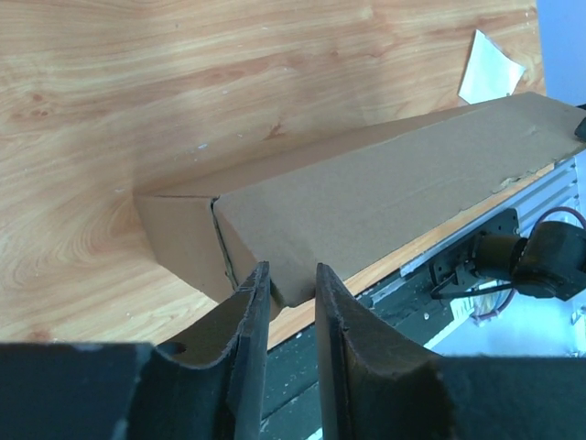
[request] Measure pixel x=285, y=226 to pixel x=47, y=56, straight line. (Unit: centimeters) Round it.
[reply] 24 cm
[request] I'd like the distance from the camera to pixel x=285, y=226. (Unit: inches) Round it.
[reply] 7 in
